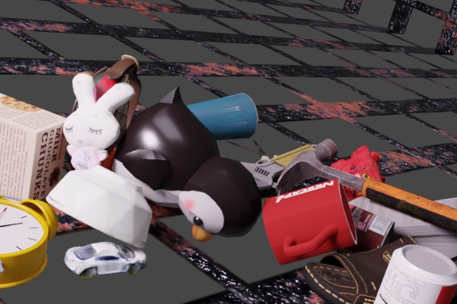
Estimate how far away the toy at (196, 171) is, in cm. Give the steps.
Edges: (112, 169), (248, 169)
True span ≈ 16.6 cm
Apparent span = 248 - 112 = 136 px
Focal length ≈ 730 px
Distance from the camera = focal length × true span / apparent span = 730 × 16.6 / 136 = 89.1 cm
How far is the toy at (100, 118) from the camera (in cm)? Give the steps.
Edges: (95, 80), (73, 170)
True span ≈ 10.7 cm
Apparent span = √((95 - 73)² + (170 - 80)²) = 93 px
Distance from the camera = focal length × true span / apparent span = 730 × 10.7 / 93 = 84.0 cm
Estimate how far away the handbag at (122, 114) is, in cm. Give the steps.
Edges: (101, 68), (109, 168)
True span ≈ 13.1 cm
Apparent span = √((109 - 101)² + (168 - 68)²) = 100 px
Distance from the camera = focal length × true span / apparent span = 730 × 13.1 / 100 = 95.6 cm
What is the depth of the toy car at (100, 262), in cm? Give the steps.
Edges: (64, 263), (146, 254)
True span ≈ 8.7 cm
Apparent span = √((146 - 64)² + (263 - 254)²) = 82 px
Distance from the camera = focal length × true span / apparent span = 730 × 8.7 / 82 = 77.5 cm
